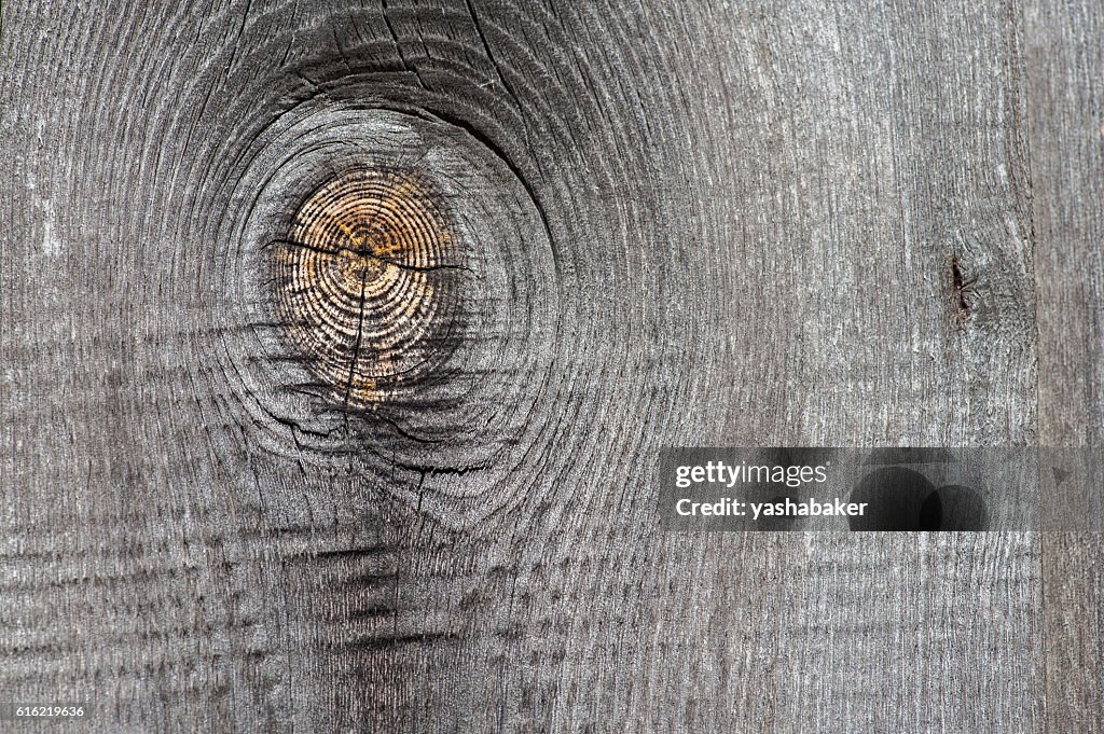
Question: What's the wood knot at (367, 282)'s width? A rough figure will do.
Answer: 26mm

Question: distance from camera to the wood knot at (367, 282)? A rough figure will do.
Answer: 152mm

